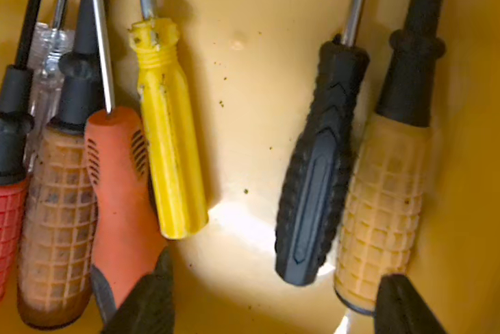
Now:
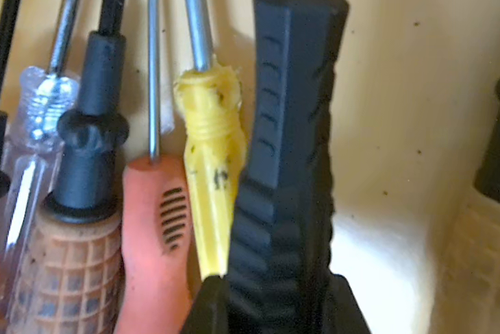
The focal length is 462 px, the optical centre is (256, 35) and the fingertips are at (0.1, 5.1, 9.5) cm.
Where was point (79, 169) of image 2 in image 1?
[75, 93]
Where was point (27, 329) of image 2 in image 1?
[37, 213]
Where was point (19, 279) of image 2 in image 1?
[33, 179]
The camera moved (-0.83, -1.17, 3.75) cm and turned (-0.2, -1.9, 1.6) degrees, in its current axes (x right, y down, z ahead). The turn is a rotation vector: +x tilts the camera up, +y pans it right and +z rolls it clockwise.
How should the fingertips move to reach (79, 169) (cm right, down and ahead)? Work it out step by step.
Match in image 1: (75, 93)
Lens distortion: small
Corrected for the turn = (75, 93) rotated by (0.2, 1.9, -1.6) degrees = (94, 95)
Parallax in y = 95 - 169 = -74 px
Pixels from centre = 95 - 35 = 60 px
Depth = (focal length * move down - pixels from centre * move ahead) / parallax = (462 * (-1.17) - 60 * 3.75) / (-74) = (-540.54 - 225) / (-74) = -765.54 / (-74) = 10.3 cm
Right of the camera ~ -4.0 cm
Down from the camera ~ 2.8 cm
From the fingertips = (right, down, depth) - fingertips = (-4.0, 2.8, 10.3) - (0.1, 5.1, 9.5) = (-4.1, -2.3, 0.8) cm
Between the fingers? no
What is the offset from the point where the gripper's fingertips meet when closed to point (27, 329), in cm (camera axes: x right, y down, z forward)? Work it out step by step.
Match in image 1: (37, 213)
Lens distortion: small
Corrected for the turn = (37, 213) rotated by (0.2, 1.9, -1.6) degrees = (61, 214)
Parallax in y = 214 - 329 = -115 px
Pixels from centre = 214 - 35 = 179 px
Depth = (focal length * move down - pixels from centre * move ahead) / parallax = (462 * (-1.17) - 179 * 3.75) / (-115) = (-540.54 - 671.25) / (-115) = -1211.79 / (-115) = 10.5 cm
Right of the camera ~ -5.2 cm
Down from the camera ~ 6.2 cm
From the fingertips = (right, down, depth) - fingertips = (-5.2, 6.2, 10.5) - (0.1, 5.1, 9.5) = (-5.3, 1.1, 1.0) cm
Between the fingers? no
